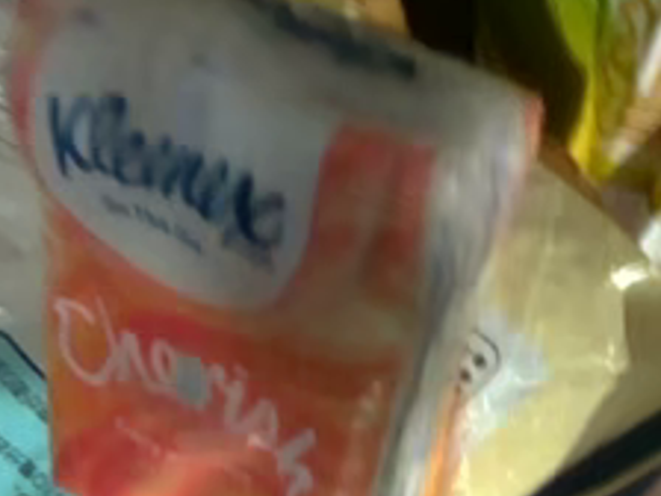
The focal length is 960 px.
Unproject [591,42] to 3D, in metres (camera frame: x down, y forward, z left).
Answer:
(-0.027, 0.124, -0.035)

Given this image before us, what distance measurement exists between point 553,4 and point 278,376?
0.060m

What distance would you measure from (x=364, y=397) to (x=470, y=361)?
0.030m

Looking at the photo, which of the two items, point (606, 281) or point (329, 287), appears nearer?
point (329, 287)

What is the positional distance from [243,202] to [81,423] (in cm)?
4.6

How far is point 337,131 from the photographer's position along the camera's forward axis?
9.0cm

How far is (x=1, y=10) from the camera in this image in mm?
121

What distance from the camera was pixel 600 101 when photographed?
0.414ft

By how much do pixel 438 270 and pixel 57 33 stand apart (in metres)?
0.047

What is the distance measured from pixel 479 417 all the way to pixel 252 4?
0.060 m

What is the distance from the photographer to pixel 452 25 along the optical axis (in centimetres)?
17.1

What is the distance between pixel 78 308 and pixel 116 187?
0.068 feet

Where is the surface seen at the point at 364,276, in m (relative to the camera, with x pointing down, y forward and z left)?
(0.003, 0.091, -0.003)

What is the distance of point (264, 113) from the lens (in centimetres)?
9.2

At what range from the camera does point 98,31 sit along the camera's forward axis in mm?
100

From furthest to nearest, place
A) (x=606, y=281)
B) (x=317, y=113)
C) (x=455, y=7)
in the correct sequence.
1. (x=455, y=7)
2. (x=606, y=281)
3. (x=317, y=113)

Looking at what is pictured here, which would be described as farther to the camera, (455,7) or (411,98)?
(455,7)

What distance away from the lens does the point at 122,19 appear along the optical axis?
100 mm

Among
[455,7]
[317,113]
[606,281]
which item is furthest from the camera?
[455,7]

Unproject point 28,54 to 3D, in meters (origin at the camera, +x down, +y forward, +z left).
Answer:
(-0.020, 0.104, 0.032)

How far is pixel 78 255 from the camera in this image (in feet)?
0.361

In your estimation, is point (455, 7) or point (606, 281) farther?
point (455, 7)

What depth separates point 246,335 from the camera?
9.9 centimetres
